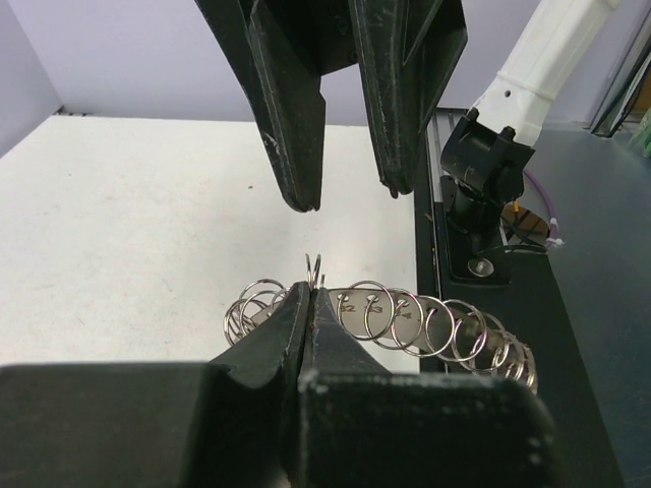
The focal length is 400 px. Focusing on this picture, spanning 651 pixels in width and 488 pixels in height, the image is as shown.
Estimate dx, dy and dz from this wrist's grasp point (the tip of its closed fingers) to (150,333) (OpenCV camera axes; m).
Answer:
(-0.185, 0.076, 0.286)

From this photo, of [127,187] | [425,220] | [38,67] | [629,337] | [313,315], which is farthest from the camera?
[38,67]

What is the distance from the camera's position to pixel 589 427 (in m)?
0.35

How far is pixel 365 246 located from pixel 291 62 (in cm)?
38.8

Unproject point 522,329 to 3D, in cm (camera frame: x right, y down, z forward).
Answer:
(21.2, 8.7, 42.3)

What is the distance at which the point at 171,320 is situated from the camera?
446 millimetres

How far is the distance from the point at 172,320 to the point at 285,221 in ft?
0.65

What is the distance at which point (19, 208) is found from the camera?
1.922 feet

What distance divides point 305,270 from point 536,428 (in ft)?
1.52

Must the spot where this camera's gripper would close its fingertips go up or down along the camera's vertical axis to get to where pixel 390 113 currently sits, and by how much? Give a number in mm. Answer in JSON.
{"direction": "up", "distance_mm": 57}

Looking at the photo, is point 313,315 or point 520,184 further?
point 520,184

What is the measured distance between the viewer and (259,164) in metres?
0.65

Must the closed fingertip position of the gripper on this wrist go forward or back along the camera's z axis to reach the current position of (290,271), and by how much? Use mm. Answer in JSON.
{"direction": "forward", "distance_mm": 341}

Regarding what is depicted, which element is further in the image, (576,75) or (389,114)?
(576,75)

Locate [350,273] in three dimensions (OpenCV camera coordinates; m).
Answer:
(0.033, 0.031, 0.486)

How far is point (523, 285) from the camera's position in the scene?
463 mm

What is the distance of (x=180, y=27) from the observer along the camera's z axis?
2.268 feet

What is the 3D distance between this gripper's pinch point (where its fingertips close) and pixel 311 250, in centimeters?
36.5

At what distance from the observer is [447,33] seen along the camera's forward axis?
136mm

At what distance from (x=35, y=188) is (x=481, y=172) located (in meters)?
0.65

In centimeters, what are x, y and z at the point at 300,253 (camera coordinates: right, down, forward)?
(-2.9, 0.6, 51.0)

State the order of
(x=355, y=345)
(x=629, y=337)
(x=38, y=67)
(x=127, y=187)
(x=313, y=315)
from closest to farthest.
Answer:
(x=355, y=345)
(x=313, y=315)
(x=629, y=337)
(x=127, y=187)
(x=38, y=67)

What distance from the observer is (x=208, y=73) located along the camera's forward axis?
74.6 cm

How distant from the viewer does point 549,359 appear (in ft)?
1.31

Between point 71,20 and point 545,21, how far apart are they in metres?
0.77

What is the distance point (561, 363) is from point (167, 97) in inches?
31.31

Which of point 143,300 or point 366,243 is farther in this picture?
point 366,243
